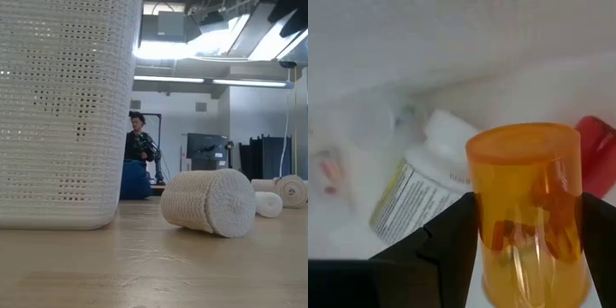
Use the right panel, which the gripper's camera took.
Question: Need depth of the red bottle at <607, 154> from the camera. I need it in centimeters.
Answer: 15.9 centimeters.

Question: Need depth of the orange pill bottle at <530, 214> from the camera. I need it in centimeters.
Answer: 8.4 centimeters.

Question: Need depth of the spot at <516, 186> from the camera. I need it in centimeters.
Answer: 8.3 centimeters.

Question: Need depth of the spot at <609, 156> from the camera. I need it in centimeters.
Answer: 15.9 centimeters.

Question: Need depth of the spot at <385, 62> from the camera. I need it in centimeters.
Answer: 21.5 centimeters.

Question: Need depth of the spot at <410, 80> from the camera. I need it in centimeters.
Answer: 21.3 centimeters.

